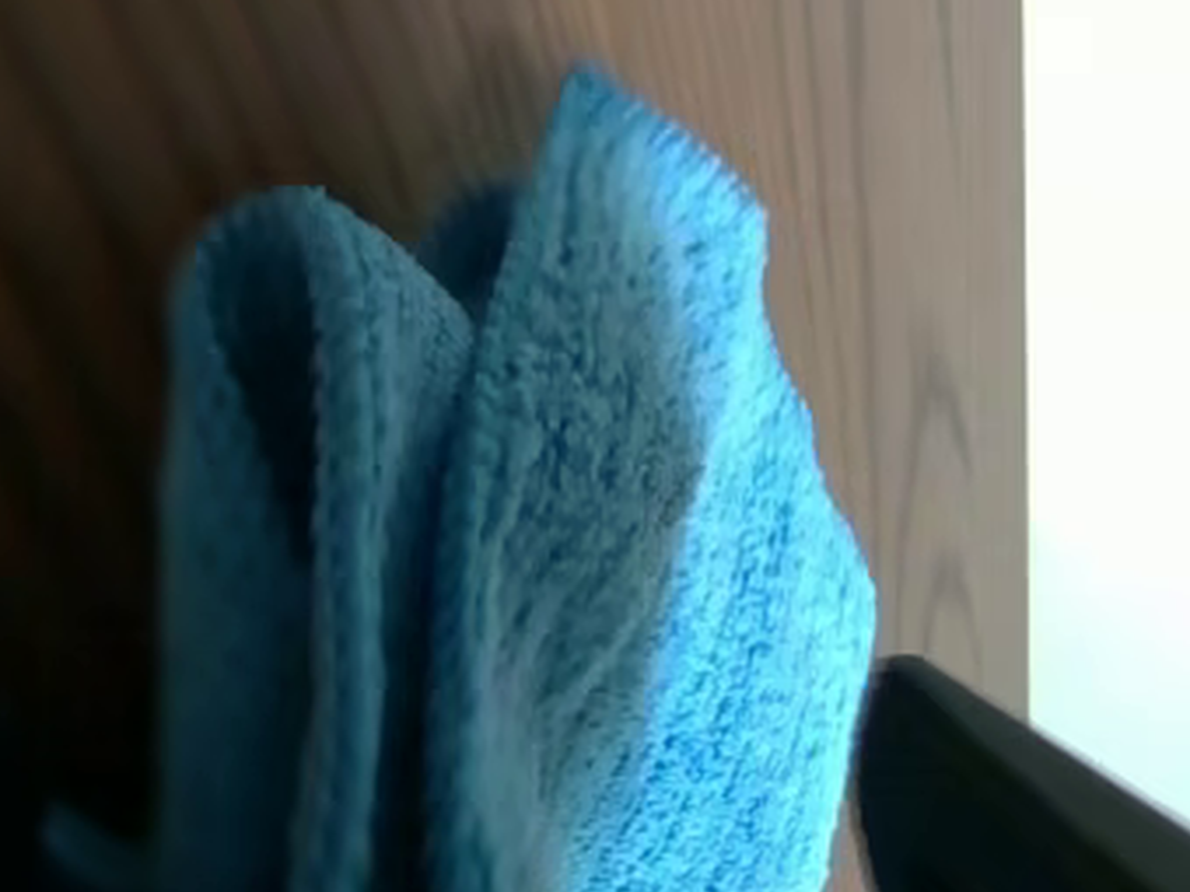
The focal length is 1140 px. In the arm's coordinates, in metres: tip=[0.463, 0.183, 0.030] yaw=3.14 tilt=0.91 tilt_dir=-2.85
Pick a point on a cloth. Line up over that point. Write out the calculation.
Cloth: pixel (516, 585)
Going straight down, the gripper lands at: (130, 577)
Gap right in the image ≈ 0.013 m
Gap up in the image ≈ 0.007 m
Image right, in the arm's axes = (cos(yaw), sin(yaw)) = (cos(3.14), sin(3.14)) = (-1.000, 0.002)
Image up, in the arm's axes = (-sin(yaw), cos(yaw)) = (-0.002, -1.000)
Move = gap right × image right + gap up × image up = 0.013 × (-1.000, 0.002) + 0.007 × (-0.002, -1.000) = (-0.013, -0.007) m
Goal = tip + move = (0.463, 0.183) + (-0.013, -0.007) = (0.450, 0.176) m
Length of the move = √((-0.013)² + (-0.007)²) = 0.015 m
Already lined up (within 0.02 m)? 0.015 < 0.02, so yes
